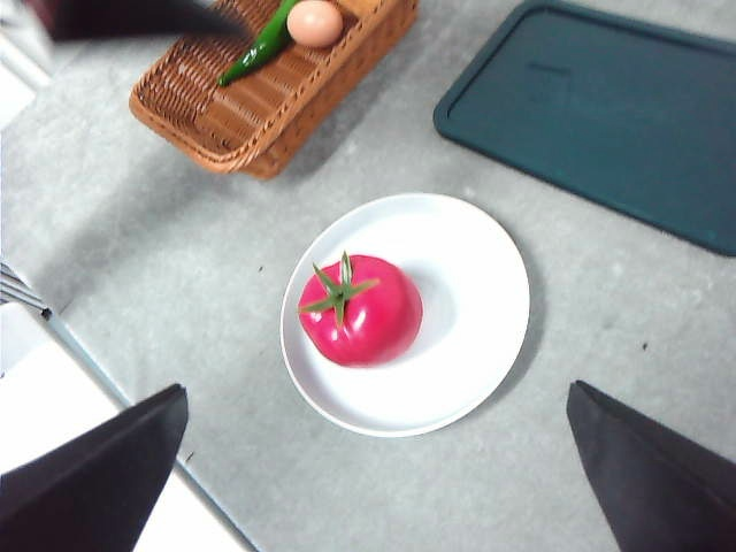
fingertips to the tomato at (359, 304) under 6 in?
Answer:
No
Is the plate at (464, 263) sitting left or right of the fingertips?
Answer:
Hmm, right.
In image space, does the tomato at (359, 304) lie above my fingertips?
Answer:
Yes.
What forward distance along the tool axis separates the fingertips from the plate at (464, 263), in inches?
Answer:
10.2 in forward.
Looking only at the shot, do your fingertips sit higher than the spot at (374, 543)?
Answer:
Yes.
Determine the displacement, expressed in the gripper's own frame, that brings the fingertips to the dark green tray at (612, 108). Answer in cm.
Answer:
Shift 18.1 cm to the right, 4.6 cm up and 31.6 cm forward.
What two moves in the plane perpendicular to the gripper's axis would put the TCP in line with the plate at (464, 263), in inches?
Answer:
Aligning the claw with the plate at (464, 263) in the gripper frame takes 2.5 in to the right and 2.4 in down.
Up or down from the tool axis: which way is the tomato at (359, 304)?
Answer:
To aim directly at the tomato at (359, 304), the end effector must shift, in its own frame, down.
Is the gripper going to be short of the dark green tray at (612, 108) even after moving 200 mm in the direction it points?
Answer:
Yes
